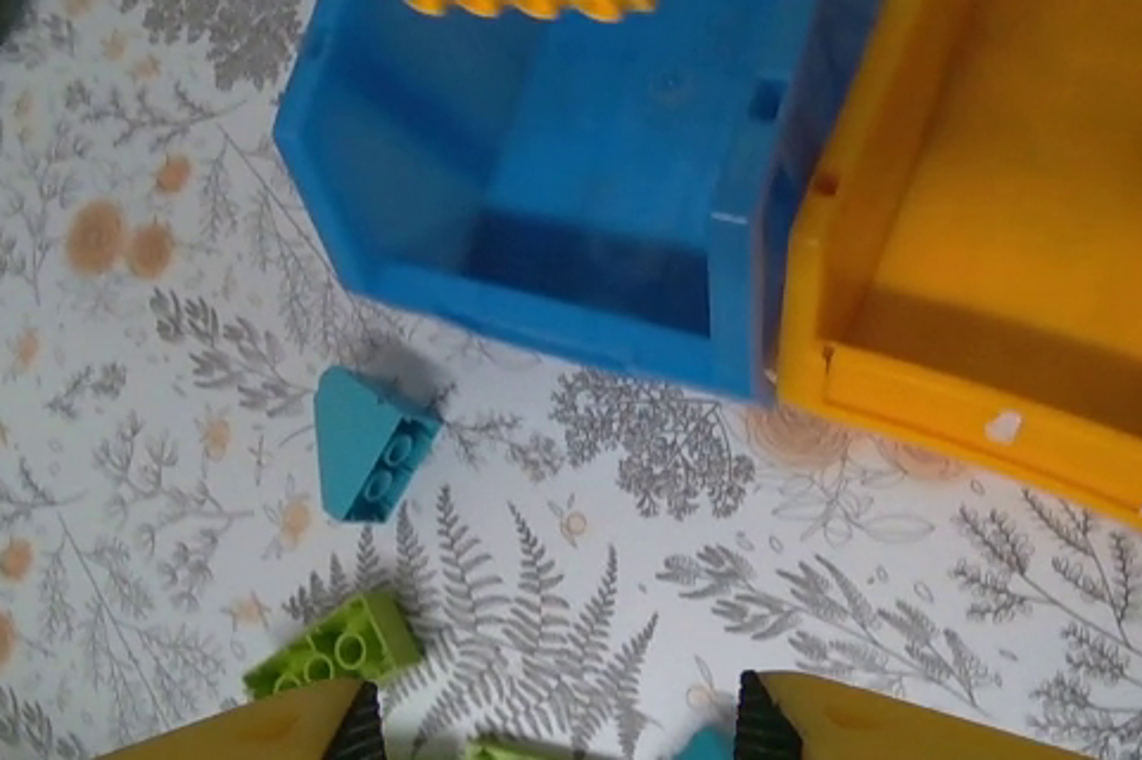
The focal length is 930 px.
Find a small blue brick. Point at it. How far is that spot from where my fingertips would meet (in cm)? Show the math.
Where the fingertips would meet: pixel (560, 718), depth ≈ 9.3 cm
Small blue brick: pixel (376, 435), depth ≈ 34.3 cm
Forward = object depth − fingertip depth = 34.3 − 9.3 = 25.0 cm
Right of the fingertips ≈ -6.5 cm
Down from the fingertips ≈ -0.9 cm
Total distance = √(forward² + right² + down²) = √(25.0² + (-6.5)² + (-0.9)²) = 25.8 cm
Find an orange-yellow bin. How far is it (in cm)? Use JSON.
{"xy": [1045, 248], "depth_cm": 29.2}
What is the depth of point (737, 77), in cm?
34.2
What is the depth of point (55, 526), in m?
0.442
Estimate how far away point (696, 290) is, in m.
0.333
